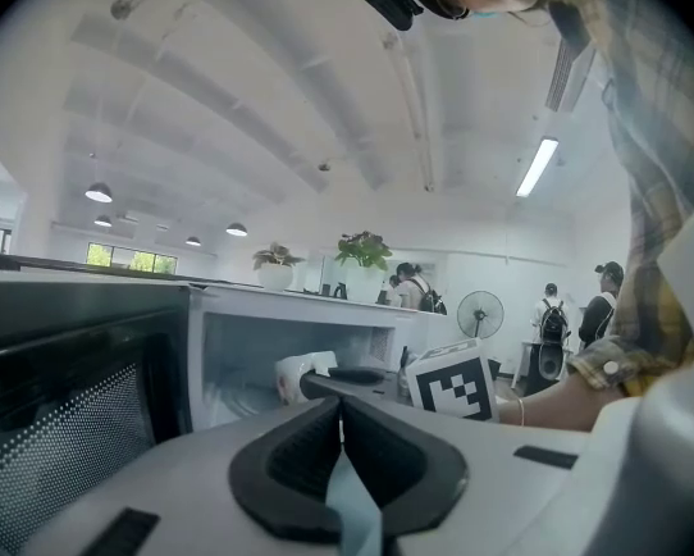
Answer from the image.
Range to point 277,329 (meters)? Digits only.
0.46
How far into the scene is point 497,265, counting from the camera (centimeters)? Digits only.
303
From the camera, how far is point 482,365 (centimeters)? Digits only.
12
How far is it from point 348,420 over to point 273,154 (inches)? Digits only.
164
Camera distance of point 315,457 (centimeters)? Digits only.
6
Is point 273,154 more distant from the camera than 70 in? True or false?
true
